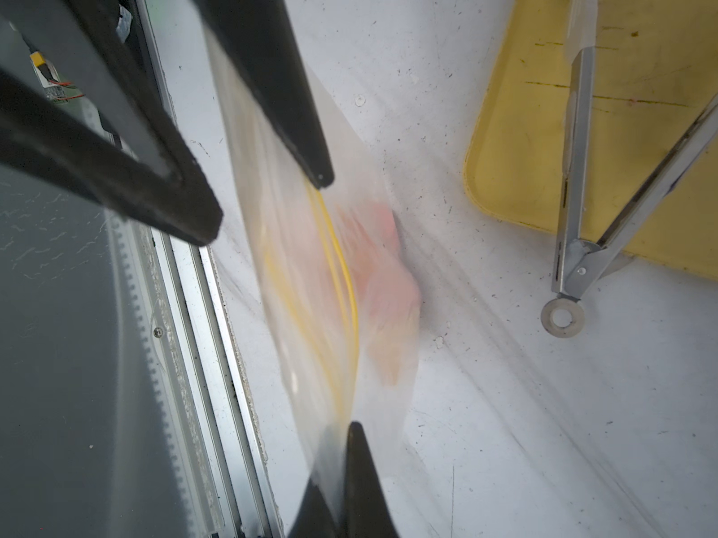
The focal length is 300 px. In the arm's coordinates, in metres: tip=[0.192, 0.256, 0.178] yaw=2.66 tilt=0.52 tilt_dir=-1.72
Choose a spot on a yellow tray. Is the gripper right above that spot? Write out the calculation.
Yellow tray: at (670, 45)
Going straight down, the gripper lands at: (379, 337)
Offset right in the image: about 0.198 m
Offset up in the image: about 0.196 m
Image right, in the arm's axes = (cos(yaw), sin(yaw)) = (cos(2.66), sin(2.66)) = (-0.886, 0.463)
Image up, in the arm's axes = (-sin(yaw), cos(yaw)) = (-0.463, -0.886)
Move = offset right * image right + offset up * image up = 0.198 * (-0.886, 0.463) + 0.196 * (-0.463, -0.886) = (-0.266, -0.082) m
Goal = tip + move = (0.192, 0.256) + (-0.266, -0.082) = (-0.074, 0.174) m
Distance to move = sqrt((-0.266)^2 + (-0.082)^2) = 0.278 m
Lined up (within 0.02 m)? 0.278 >= 0.02, so no
